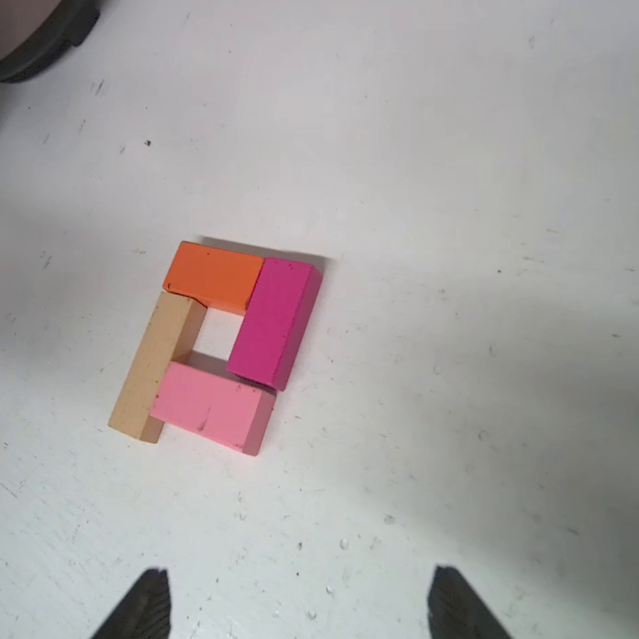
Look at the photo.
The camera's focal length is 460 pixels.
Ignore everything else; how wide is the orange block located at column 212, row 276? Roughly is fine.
0.03 m or so.
